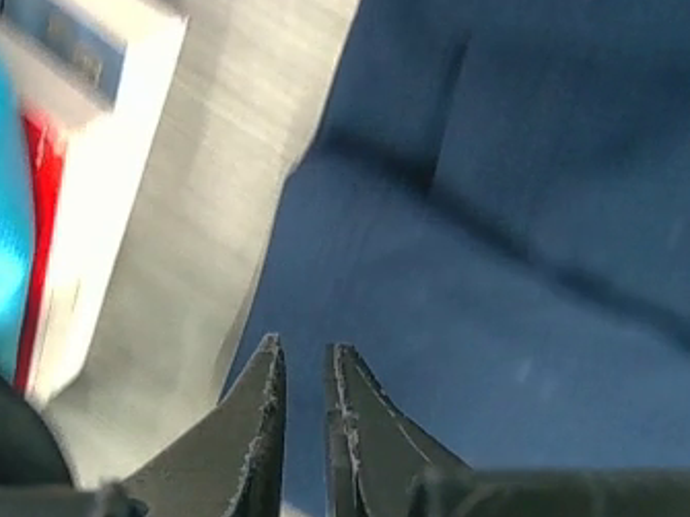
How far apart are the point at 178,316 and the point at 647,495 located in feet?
0.734

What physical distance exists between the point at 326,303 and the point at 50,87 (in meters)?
0.088

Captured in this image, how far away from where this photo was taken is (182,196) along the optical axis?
0.732ft

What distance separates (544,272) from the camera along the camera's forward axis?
18.1 centimetres

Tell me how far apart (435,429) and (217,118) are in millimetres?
103

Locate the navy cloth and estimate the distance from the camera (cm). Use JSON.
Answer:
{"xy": [656, 171], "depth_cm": 15.5}

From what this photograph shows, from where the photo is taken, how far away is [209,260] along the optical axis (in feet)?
0.760

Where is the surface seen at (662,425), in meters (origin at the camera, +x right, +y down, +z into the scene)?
(0.075, 0.040, 0.192)

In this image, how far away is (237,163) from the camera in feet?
0.686

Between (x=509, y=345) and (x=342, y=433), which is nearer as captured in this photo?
(x=342, y=433)

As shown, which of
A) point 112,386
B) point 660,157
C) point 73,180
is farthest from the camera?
point 112,386

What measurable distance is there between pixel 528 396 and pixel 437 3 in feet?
0.330

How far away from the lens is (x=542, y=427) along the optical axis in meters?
0.209

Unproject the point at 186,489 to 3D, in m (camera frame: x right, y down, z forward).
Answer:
(-0.016, 0.023, 0.081)

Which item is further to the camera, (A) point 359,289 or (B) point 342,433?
(A) point 359,289

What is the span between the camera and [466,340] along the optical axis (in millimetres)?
205

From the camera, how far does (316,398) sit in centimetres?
23.9

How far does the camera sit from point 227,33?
0.627ft
